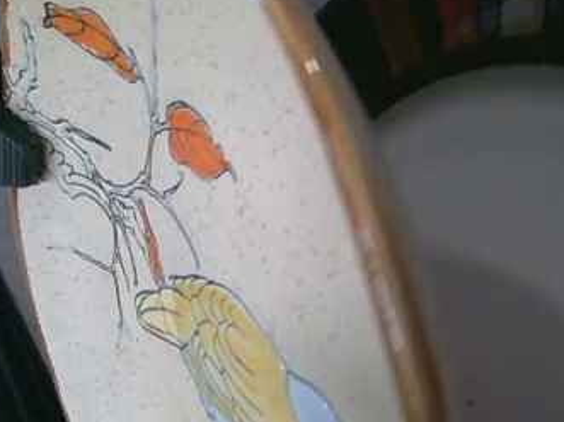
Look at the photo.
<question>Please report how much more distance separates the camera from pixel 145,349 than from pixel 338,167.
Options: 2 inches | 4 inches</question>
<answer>4 inches</answer>
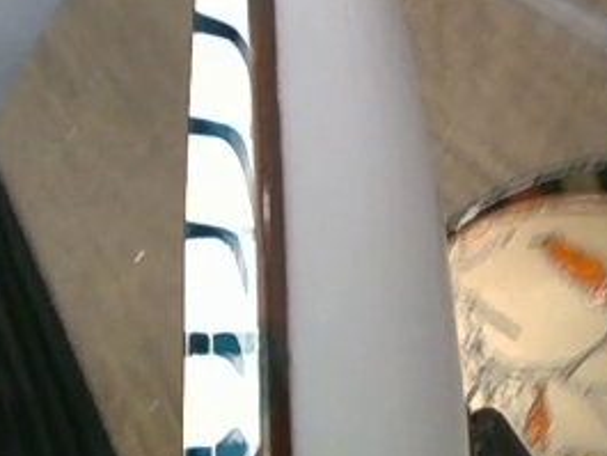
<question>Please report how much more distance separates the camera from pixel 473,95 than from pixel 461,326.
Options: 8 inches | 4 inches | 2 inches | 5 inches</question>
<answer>2 inches</answer>
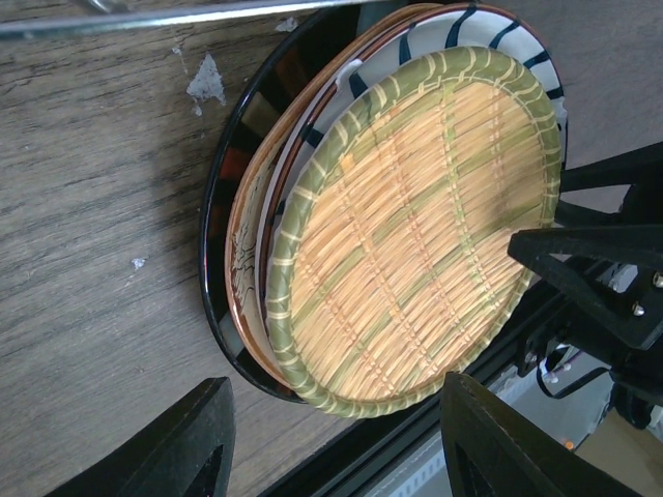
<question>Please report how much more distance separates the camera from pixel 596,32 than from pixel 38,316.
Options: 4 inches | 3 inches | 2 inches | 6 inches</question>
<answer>6 inches</answer>
